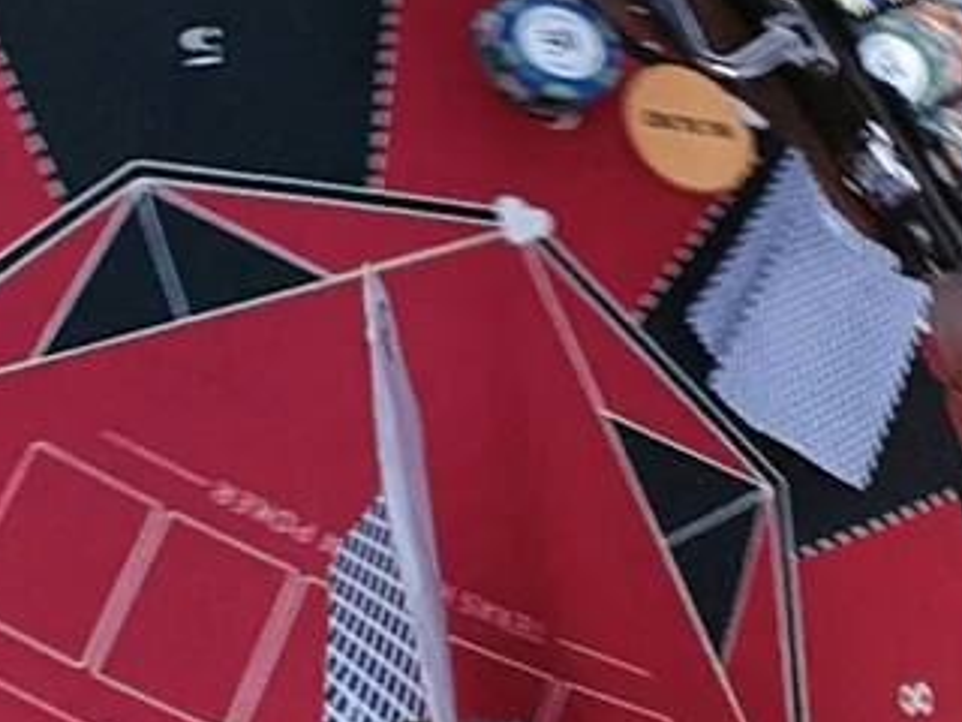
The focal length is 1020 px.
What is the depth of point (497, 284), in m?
0.294
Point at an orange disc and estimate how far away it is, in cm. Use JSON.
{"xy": [689, 133], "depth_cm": 33.7}
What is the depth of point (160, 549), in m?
0.232
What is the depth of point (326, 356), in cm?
26.7
